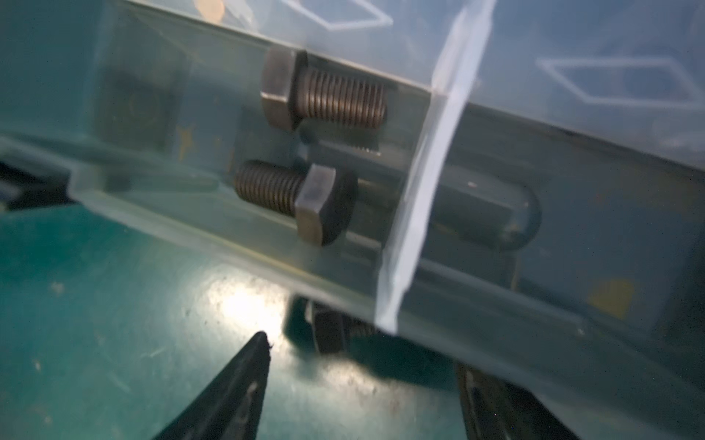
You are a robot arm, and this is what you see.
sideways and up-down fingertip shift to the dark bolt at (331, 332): 1.1 centimetres to the left, 2.1 centimetres up.
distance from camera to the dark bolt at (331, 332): 7.9 centimetres.
